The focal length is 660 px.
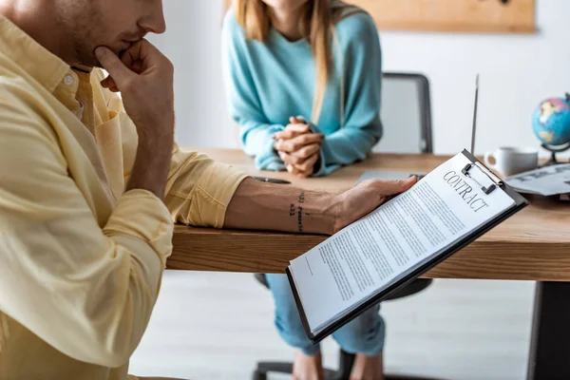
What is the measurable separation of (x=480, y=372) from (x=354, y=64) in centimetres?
106

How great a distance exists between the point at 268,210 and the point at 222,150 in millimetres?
676

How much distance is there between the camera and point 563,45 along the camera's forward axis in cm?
313

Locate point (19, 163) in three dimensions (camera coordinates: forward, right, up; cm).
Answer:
(64, -26, 3)

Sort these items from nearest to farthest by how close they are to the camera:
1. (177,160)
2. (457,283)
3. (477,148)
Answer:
(177,160) < (457,283) < (477,148)

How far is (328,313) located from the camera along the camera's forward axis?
2.65 feet

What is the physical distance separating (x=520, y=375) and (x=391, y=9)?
179 centimetres

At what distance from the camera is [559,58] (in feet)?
10.3

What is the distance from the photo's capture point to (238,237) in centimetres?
98

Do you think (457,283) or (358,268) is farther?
(457,283)

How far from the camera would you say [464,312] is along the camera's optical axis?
8.08ft

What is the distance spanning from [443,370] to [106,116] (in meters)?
1.46

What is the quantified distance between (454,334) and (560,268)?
142cm

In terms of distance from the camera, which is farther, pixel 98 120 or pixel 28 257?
pixel 98 120

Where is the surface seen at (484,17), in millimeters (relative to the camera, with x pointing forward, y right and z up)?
(3104, 940, 814)

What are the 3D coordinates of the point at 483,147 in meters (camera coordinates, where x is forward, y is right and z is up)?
(3.26, 0.98, 0.21)

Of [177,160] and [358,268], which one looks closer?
[358,268]

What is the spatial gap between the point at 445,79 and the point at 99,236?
2.74m

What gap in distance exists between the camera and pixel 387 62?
10.5ft

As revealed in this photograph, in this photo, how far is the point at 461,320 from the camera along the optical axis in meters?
2.39

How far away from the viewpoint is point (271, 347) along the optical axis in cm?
222

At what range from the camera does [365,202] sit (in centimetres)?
97

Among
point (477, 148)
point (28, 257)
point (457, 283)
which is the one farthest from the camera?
point (477, 148)
